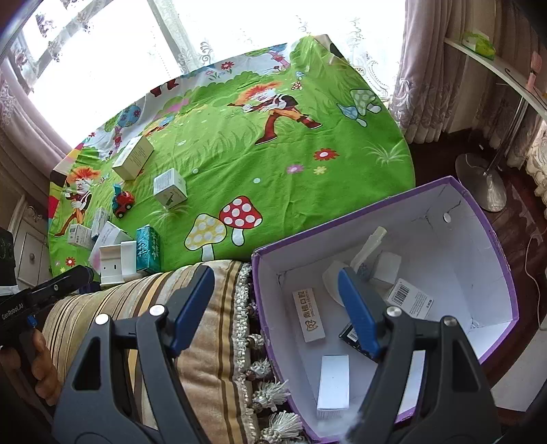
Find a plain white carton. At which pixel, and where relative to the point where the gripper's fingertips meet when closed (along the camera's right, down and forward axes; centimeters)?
[333,380], offset (6.6, 16.5, 5.6)

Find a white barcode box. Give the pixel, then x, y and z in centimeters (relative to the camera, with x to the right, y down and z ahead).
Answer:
[408,297], at (18.0, 11.6, 22.9)

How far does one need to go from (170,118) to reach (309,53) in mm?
420

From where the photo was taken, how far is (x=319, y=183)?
0.274 metres

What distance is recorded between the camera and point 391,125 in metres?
0.281

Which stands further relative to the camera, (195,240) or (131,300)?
(195,240)

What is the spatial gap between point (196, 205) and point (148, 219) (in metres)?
0.102

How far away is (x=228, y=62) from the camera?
54.9 centimetres

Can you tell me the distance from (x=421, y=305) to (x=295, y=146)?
1.000 ft

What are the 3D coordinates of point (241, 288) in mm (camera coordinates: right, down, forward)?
(-38, 81, 213)

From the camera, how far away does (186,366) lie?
12.0cm

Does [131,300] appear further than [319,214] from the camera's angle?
No

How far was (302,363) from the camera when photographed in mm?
242

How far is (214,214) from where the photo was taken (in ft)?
0.941

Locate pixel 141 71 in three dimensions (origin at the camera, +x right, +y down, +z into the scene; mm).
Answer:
(-512, -532, 534)

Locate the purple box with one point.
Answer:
(492, 239)

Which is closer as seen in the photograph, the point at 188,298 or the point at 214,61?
the point at 188,298

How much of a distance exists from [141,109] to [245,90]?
15.90 inches

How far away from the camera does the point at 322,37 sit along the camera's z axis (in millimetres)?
327

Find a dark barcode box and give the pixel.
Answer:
[350,333]

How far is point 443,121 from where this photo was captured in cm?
79.7

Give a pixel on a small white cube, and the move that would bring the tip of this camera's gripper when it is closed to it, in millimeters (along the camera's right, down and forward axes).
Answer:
[388, 266], offset (154, 40, 129)
